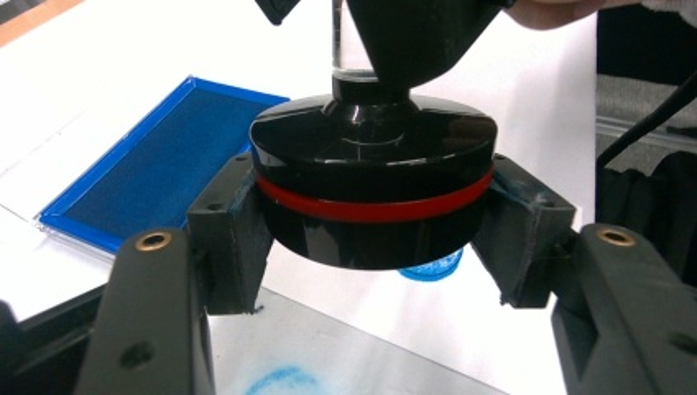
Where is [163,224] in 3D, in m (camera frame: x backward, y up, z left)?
(-0.184, -0.014, 0.096)

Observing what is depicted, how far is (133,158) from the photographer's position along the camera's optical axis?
21.4 cm

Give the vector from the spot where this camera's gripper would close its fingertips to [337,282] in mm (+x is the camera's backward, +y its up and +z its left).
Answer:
(-68, -46, 10)

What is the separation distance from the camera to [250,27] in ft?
1.090

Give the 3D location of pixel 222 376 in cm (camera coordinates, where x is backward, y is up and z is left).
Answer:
(-15.2, -7.6, 5.4)

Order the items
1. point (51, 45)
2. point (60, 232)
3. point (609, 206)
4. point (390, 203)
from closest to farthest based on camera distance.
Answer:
1. point (390, 203)
2. point (60, 232)
3. point (609, 206)
4. point (51, 45)

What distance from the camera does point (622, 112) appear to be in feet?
3.373

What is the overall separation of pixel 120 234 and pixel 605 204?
1.171ft

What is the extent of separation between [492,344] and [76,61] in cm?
38.5

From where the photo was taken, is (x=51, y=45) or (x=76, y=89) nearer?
(x=76, y=89)

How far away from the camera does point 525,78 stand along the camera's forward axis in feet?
0.870

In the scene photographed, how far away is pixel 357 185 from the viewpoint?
0.069m

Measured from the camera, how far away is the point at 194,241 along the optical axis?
7.4 cm

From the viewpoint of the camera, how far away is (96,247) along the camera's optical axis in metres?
0.177

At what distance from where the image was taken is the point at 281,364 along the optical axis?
0.154m

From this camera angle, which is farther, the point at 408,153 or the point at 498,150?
the point at 498,150

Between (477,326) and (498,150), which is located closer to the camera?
(477,326)

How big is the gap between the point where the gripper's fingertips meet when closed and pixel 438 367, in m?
0.093

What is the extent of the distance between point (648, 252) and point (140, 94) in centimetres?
31.7

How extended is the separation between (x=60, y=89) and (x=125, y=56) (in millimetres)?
58

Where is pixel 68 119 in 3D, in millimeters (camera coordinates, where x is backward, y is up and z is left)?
(-263, 58, 208)

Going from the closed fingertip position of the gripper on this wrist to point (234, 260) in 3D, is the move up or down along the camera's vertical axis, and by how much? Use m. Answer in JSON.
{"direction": "down", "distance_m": 0.018}

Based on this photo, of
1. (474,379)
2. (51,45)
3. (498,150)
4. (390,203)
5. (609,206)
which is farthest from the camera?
(51,45)

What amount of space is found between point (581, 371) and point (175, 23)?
403 mm

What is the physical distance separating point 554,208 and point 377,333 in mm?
109

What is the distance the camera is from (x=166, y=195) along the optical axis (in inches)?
7.71

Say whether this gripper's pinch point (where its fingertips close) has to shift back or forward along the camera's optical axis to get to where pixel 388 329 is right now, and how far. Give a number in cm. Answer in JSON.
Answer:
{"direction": "forward", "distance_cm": 5.3}
